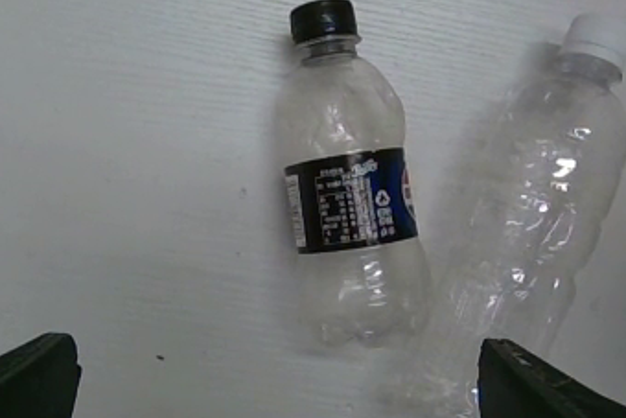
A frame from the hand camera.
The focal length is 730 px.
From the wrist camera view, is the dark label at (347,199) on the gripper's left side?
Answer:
No
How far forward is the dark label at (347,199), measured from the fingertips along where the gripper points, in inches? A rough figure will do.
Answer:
5 in
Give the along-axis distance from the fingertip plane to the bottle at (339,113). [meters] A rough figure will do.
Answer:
0.17 m
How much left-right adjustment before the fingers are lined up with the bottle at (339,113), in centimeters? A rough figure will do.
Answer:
2 cm to the right
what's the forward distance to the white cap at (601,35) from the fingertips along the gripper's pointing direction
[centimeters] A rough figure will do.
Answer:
21 cm
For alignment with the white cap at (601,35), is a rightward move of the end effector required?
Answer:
Yes
